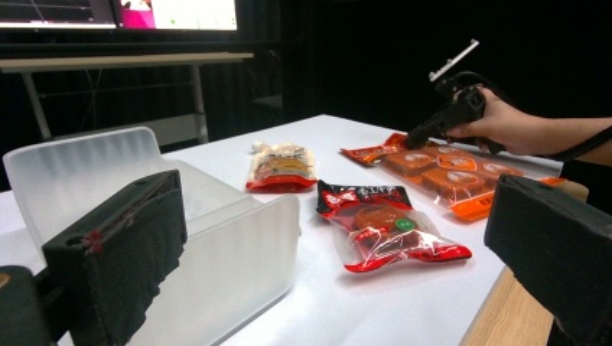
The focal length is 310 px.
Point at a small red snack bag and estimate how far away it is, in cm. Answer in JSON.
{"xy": [282, 175], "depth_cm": 40.5}
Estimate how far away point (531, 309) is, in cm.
25.3
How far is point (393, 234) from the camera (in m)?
0.279
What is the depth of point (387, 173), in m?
0.462
